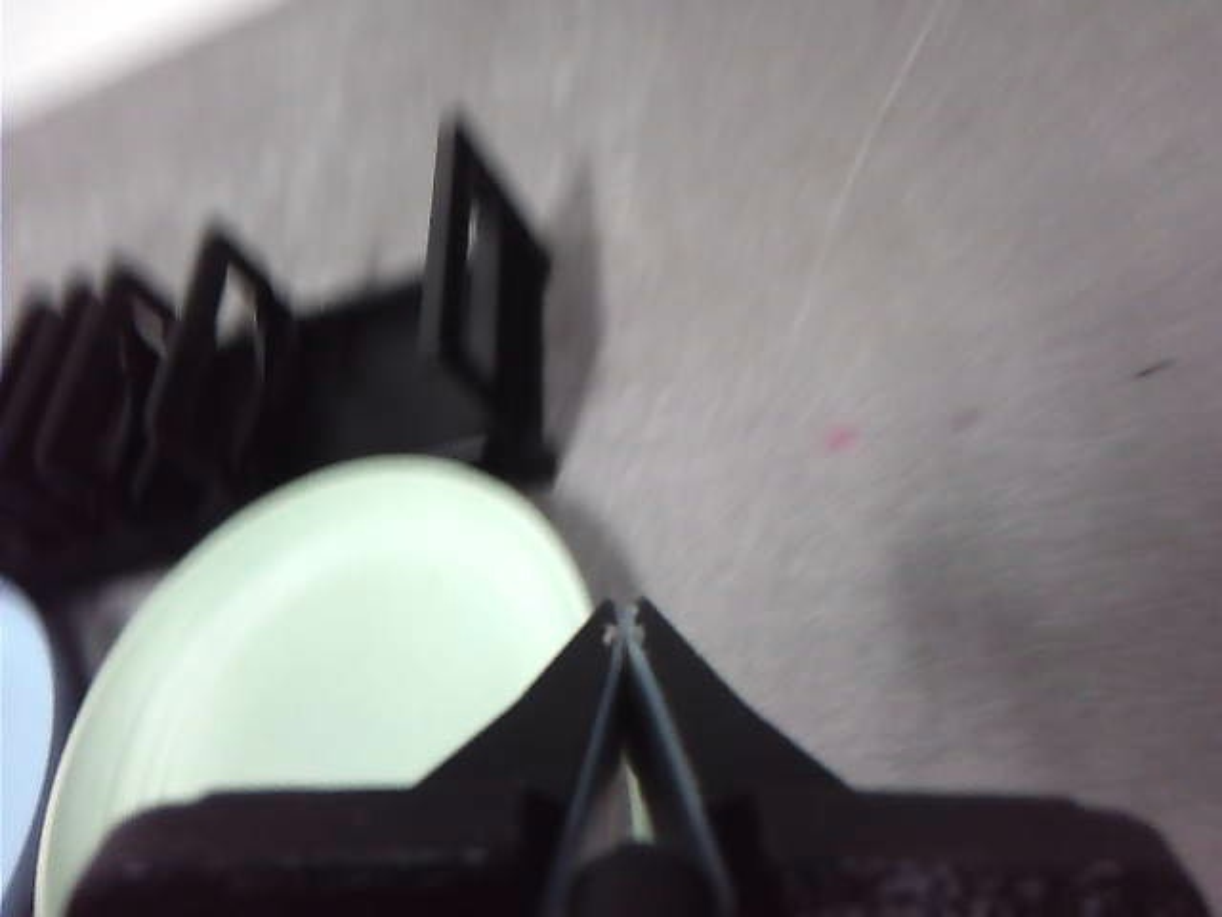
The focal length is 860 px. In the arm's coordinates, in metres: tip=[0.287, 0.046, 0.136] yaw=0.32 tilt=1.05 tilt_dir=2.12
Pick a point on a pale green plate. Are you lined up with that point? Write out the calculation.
Pale green plate: at (358, 621)
Going straight down, the gripper lands at: (787, 818)
Offset right in the image ≈ -0.150 m
Offset up in the image ≈ 0.078 m
Image right, in the arm's axes = (cos(yaw), sin(yaw)) = (cos(0.32), sin(0.32)) = (0.949, 0.315)
Image up, in the arm's axes = (-sin(yaw), cos(yaw)) = (-0.315, 0.949)
Move = offset right × image right + offset up × image up = -0.150 × (0.949, 0.315) + 0.078 × (-0.315, 0.949) = (-0.167, 0.027) m
Goal = tip + move = (0.287, 0.046) + (-0.167, 0.027) = (0.120, 0.073) m
Distance to move = √((-0.167)² + 0.027²) = 0.169 m
Lined up (within 0.02 m)? 0.169 ≥ 0.02, so no
